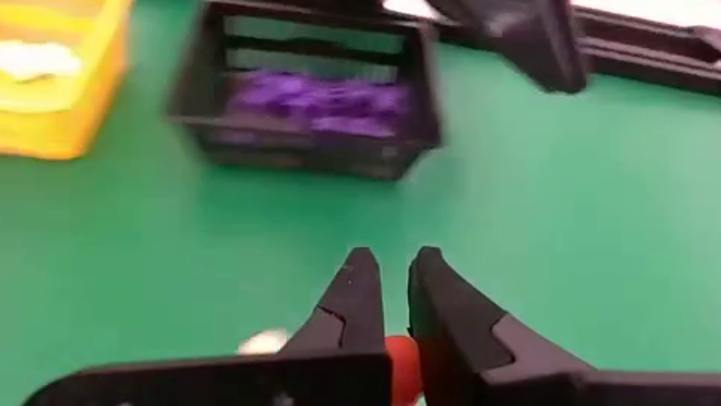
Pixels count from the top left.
Tell me if the surface at (592, 0) is farther away than the surface at (75, 201).

Yep.

Tell me if the surface at (666, 179) is farther away than the surface at (243, 8).

Yep.

Tell me if the surface at (643, 11) is farther away than the surface at (681, 250).

Yep.

How far does the surface at (637, 158) lie from the point of view of this shot, in meters? Tell me briefly.

Approximately 0.378 metres.

